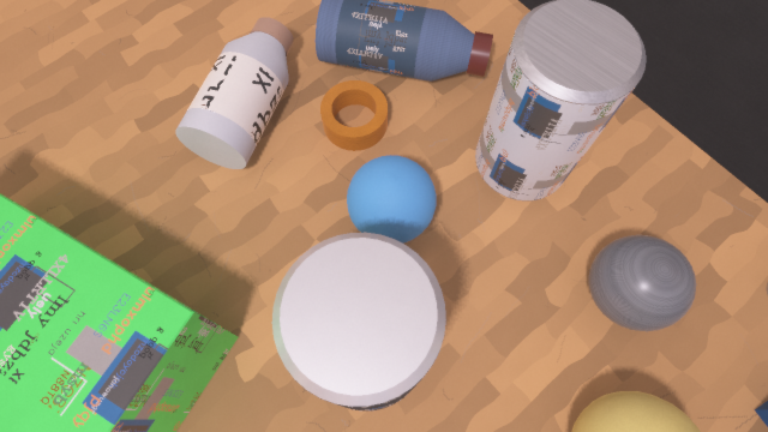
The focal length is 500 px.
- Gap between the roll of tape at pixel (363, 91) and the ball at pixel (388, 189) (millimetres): 29 mm
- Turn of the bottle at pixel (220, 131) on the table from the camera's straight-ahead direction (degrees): 19 degrees
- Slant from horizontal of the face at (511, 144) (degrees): 90 degrees
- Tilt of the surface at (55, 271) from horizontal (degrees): 0 degrees
